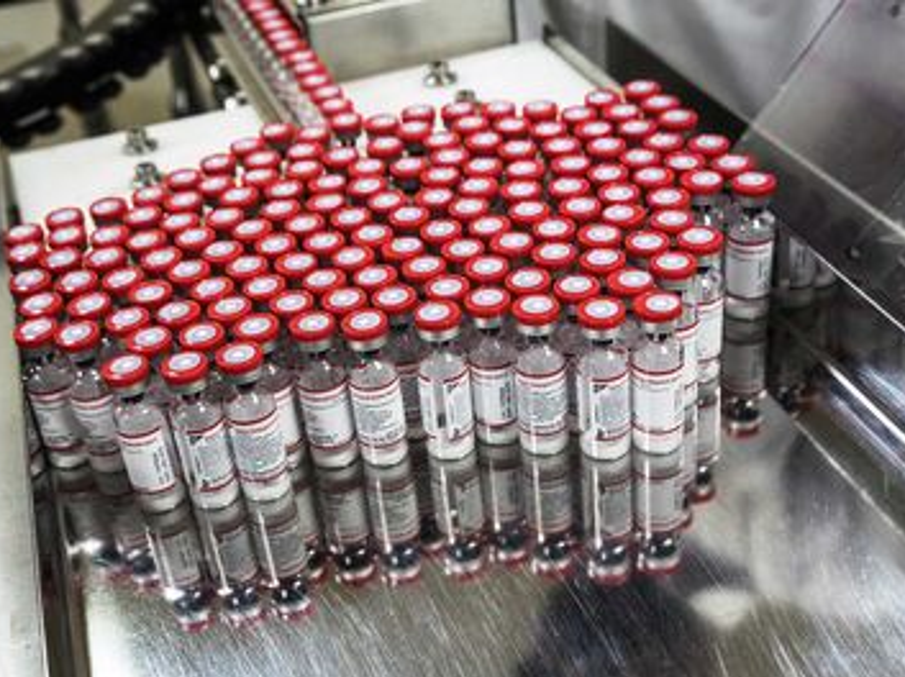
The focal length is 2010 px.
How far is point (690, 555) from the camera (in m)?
0.641
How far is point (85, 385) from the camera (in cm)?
68.4
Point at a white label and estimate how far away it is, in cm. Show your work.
Pixel: (603, 416)
Endpoints: (603, 380), (606, 457)
Apparent span = √((606 - 603)² + (457 - 380)²) = 77 px
Actual span ≈ 2.5 cm
Distance from the camera = focal length · actual span / apparent span = 2010 · 2.5 / 77 = 65.3 cm
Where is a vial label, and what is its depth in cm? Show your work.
Pixel: (657, 409)
Endpoints: (657, 373), (657, 450)
Apparent span = 450 - 373 = 77 px
Actual span ≈ 2.5 cm
Distance from the camera = focal length · actual span / apparent span = 2010 · 2.5 / 77 = 65.3 cm
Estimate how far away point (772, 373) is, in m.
0.720
